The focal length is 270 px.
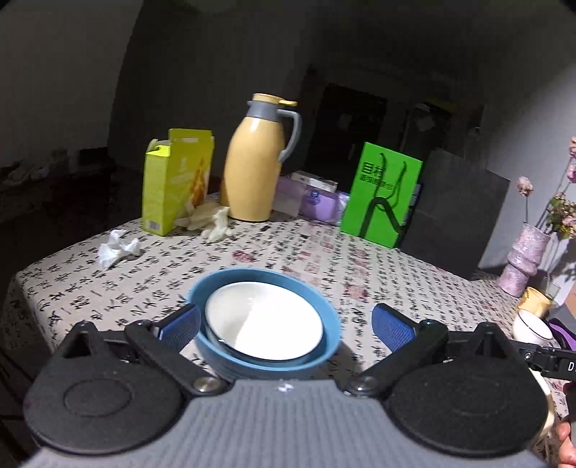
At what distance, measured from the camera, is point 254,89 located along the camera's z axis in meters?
2.637

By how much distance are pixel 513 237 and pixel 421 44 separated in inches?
110.24

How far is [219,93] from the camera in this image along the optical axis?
2.681 meters

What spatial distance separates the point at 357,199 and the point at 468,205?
0.344 metres

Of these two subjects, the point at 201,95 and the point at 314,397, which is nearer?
the point at 314,397

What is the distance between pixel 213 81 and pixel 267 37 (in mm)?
809

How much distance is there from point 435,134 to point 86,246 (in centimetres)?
351.5

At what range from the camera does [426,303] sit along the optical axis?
19.50 inches

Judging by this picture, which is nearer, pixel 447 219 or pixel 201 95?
pixel 447 219

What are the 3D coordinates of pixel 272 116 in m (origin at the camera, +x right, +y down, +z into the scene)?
(-0.034, -0.296, 0.599)

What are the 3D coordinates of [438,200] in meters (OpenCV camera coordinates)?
(0.442, -0.114, 0.689)

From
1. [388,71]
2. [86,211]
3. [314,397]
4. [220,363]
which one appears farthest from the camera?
[388,71]

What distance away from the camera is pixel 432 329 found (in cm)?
8.8

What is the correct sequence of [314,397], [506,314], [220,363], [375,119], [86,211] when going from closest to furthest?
[314,397]
[220,363]
[506,314]
[86,211]
[375,119]

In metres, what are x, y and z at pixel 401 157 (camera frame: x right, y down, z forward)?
(0.327, -0.234, 0.691)

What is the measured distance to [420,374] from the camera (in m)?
0.059

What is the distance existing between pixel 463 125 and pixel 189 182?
9.788 feet

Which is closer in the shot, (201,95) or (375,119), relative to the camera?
(201,95)

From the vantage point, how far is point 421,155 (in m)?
2.945

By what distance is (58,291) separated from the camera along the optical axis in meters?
0.258

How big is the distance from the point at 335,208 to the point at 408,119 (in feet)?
9.416

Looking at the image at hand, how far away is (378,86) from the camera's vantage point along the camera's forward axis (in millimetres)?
2868

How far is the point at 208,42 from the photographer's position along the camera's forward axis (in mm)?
2449
